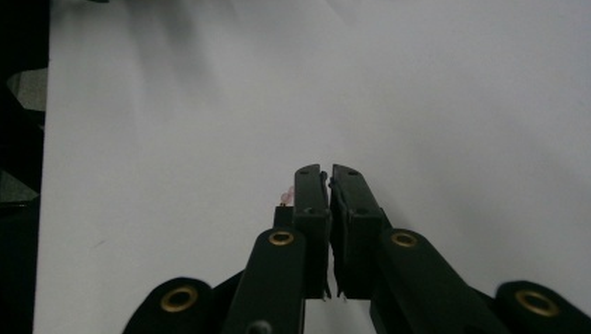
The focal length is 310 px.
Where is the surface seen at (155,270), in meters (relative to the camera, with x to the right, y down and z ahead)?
(-0.064, 0.047, 0.138)

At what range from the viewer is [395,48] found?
0.17 meters

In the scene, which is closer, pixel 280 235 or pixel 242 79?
pixel 280 235

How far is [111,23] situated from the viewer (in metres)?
0.24

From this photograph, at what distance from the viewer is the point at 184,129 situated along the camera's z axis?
175mm

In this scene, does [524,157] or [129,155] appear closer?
[524,157]

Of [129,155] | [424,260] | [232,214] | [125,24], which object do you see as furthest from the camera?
[125,24]

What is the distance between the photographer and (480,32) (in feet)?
0.55

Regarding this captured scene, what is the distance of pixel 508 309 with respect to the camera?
5.5 cm

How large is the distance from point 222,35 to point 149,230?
0.14 metres

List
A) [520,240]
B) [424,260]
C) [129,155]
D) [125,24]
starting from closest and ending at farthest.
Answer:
[424,260], [520,240], [129,155], [125,24]

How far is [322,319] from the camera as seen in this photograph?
116 mm

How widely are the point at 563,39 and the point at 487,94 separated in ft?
0.17

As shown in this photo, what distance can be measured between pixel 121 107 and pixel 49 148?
0.165 feet

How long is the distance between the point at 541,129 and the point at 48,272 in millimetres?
240

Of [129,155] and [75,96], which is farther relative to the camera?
[75,96]

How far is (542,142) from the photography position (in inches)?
5.17

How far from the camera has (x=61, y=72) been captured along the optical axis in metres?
0.23

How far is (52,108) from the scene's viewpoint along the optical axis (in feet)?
0.68

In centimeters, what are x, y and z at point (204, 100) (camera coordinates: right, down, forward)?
(-5.5, -4.0, 18.3)

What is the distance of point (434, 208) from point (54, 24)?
1.086ft

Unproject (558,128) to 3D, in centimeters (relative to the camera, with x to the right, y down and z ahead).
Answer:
(11.5, -1.7, 13.3)

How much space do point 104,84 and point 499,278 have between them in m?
0.25
